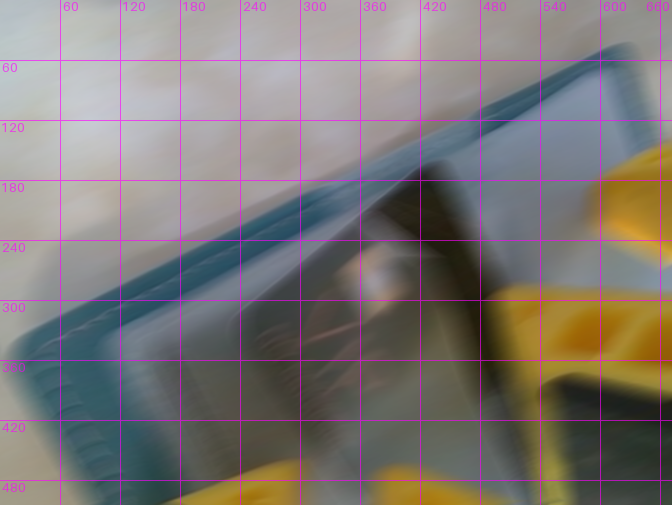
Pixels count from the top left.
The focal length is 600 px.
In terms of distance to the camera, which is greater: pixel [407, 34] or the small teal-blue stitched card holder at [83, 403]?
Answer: pixel [407, 34]
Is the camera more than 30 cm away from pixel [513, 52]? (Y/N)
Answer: N
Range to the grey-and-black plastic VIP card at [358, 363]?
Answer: roughly 10.6 cm
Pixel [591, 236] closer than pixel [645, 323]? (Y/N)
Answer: N
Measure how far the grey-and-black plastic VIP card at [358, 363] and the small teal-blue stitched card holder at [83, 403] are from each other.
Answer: roughly 4.5 cm
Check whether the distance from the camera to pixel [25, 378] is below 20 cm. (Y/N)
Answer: Y
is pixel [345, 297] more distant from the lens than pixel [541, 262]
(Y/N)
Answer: N
